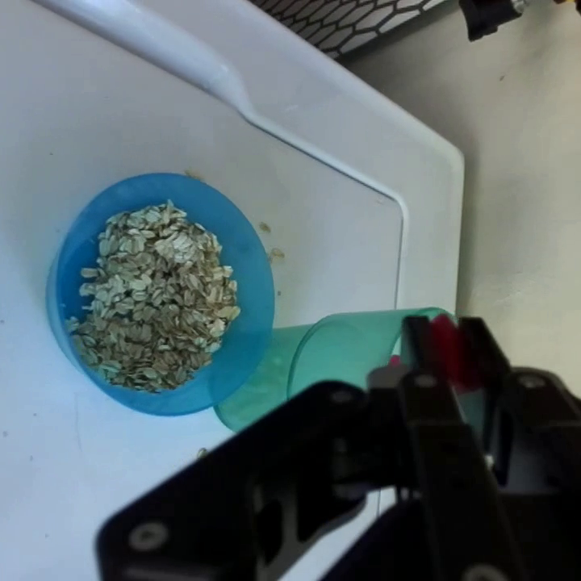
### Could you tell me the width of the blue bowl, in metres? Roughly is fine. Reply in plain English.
About 0.12m, judging by the image.

